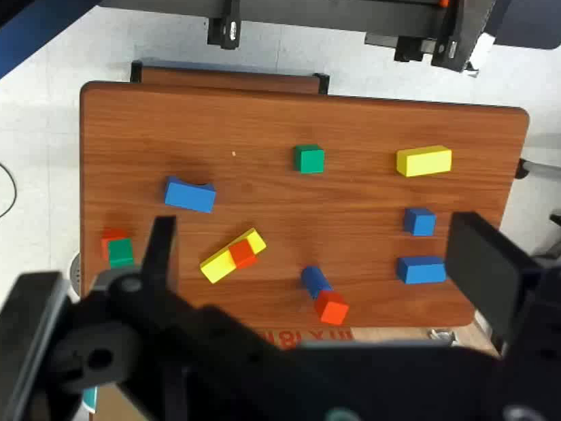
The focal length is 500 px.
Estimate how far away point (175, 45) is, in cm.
133.2
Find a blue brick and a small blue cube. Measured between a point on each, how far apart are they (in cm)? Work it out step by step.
Blue brick: at (192, 197), depth: about 63.8 cm
Small blue cube: at (419, 221), depth: about 69.3 cm
Difference in the image plane: about 31.2 cm
Depth difference = 69.3 - 63.8 = 5.5 cm
Total distance = sqrt(difference in the image plane^2 + depth difference^2) = sqrt(31.2^2 + 5.5^2) = 31.7 cm
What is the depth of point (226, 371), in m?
0.081
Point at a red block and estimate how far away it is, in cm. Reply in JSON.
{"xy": [241, 249], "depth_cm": 67.3}
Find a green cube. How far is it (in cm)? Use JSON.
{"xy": [307, 153], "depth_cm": 63.7}
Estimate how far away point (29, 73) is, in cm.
131.5
